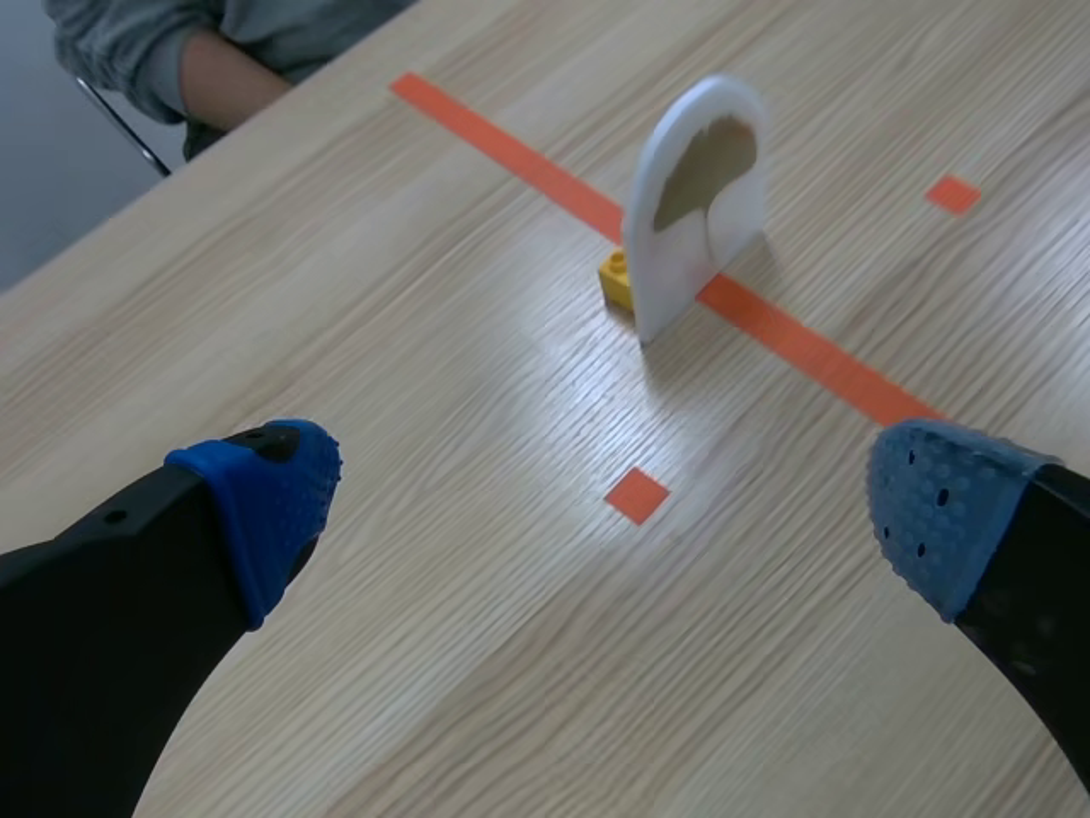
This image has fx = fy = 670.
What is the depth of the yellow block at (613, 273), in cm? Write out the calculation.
Real size: about 2.6 cm
Endpoints: (610, 254), (619, 306)
Size in the image = sqrt((619 - 610)^2 + (306 - 254)^2) = 53 px
Depth = focal length * real size / size in the image = 670 * 2.6 / 53 = 32.9 cm
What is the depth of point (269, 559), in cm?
9.4
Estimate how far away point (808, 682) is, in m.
0.24
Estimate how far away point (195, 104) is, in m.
0.63
